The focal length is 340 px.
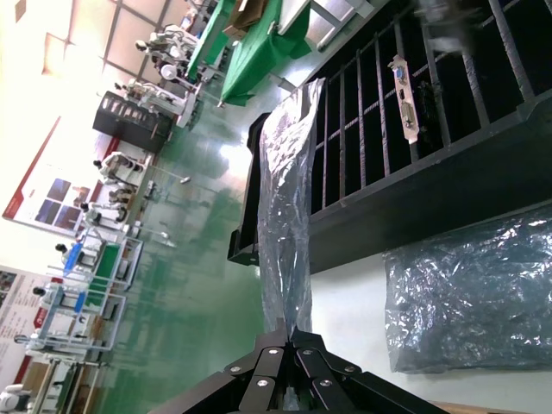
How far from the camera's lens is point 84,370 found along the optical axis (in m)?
5.484

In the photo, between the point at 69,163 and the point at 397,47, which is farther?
the point at 69,163

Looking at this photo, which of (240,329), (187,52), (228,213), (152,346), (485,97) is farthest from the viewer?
(187,52)

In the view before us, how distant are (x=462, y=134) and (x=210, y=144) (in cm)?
483.9

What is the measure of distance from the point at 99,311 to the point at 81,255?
106.6 centimetres

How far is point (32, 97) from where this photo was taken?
23.800 ft

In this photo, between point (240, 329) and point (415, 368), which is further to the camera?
point (240, 329)

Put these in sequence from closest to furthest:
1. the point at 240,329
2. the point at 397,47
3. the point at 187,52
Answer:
1. the point at 397,47
2. the point at 240,329
3. the point at 187,52

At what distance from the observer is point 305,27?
1600mm

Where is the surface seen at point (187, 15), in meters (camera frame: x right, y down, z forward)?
(-1.650, -3.629, 6.430)

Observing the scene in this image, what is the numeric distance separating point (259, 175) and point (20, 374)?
24.254 ft

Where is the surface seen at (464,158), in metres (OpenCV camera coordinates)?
(0.175, -0.043, 0.309)

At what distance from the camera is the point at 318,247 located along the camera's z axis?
546mm

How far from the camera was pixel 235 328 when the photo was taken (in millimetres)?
2479

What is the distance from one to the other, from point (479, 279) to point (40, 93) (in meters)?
9.154

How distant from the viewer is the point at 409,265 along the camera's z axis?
1.510 ft

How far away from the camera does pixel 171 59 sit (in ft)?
19.870

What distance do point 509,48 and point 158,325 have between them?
4.385 metres

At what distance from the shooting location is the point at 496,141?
28.6cm

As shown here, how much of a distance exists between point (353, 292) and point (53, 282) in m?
7.368

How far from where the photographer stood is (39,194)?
6.858 m

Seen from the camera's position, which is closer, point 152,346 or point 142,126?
point 152,346

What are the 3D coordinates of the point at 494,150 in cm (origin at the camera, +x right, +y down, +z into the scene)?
(19.4, -4.8, 29.5)
